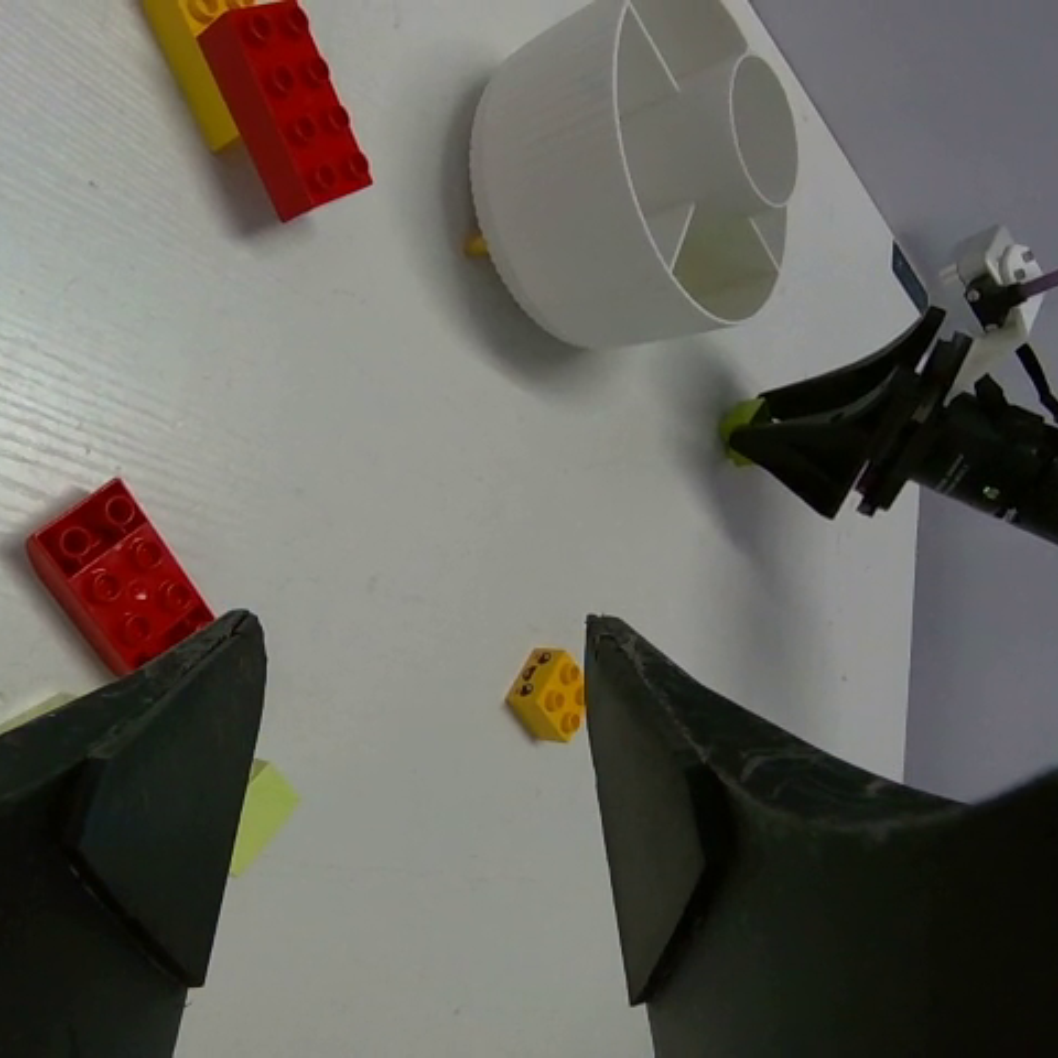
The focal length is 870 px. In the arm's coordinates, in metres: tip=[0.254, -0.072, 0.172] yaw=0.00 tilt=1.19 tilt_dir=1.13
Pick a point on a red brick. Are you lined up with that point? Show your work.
Red brick: pixel (122, 574)
Where the gripper would land if lowered straight down: (45, 632)
Error right in the image: about 0.013 m
Error up in the image: about 0.017 m
Image right, in the arm's axes = (cos(yaw), sin(yaw)) = (cos(0.00), sin(0.00)) = (1.000, 0.000)
Image up, in the arm's axes = (-sin(yaw), cos(yaw)) = (0.000, 1.000)
Move = error right * image right + error up * image up = 0.013 * (1.000, 0.000) + 0.017 * (0.000, 1.000) = (0.013, 0.017) m
New position = tip + move = (0.254, -0.072) + (0.013, 0.017) = (0.267, -0.055) m
Length of the move = sqrt(0.013^2 + 0.017^2) = 0.021 m
Lined up (within 0.02 m)? 0.021 >= 0.02, so no
